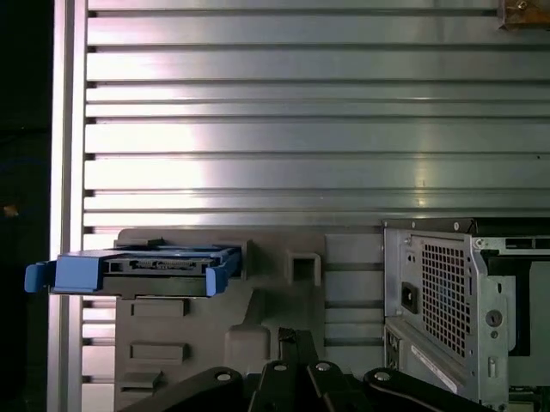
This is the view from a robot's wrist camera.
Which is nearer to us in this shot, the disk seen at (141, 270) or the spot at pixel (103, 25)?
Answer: Closer: the disk seen at (141, 270)
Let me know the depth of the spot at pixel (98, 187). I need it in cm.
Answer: Its depth is about 37 centimeters.
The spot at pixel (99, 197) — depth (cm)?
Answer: Looks like 37 centimeters.
